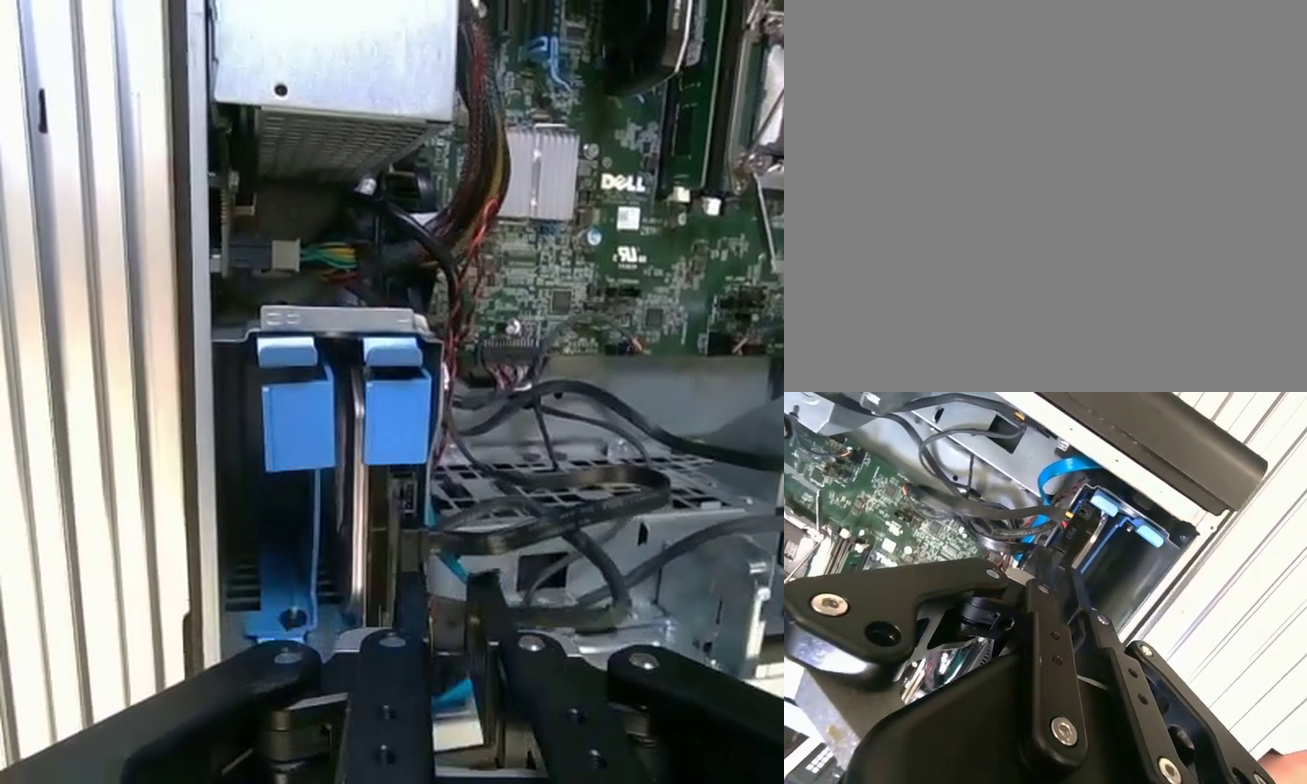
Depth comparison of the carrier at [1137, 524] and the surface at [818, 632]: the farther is the carrier at [1137, 524].
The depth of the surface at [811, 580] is 7.2 centimeters.
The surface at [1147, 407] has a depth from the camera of 16.0 centimeters.
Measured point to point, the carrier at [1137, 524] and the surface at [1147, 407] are 6.1 centimeters apart.
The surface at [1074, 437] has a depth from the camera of 16.6 centimeters.
